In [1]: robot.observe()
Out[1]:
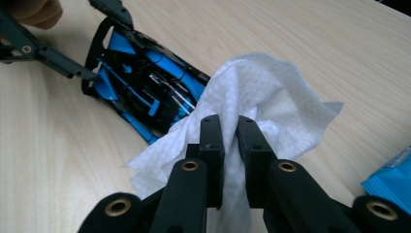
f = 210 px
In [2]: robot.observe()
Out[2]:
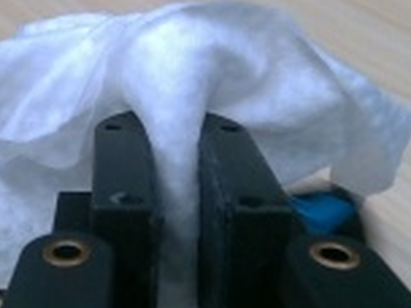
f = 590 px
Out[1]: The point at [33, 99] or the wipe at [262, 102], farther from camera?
I'd go with the point at [33, 99].
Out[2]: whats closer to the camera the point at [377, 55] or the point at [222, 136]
The closer one is the point at [222, 136].
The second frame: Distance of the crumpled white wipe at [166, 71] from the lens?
That's 0.095 m.
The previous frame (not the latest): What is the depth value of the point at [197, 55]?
0.249 m from the camera.
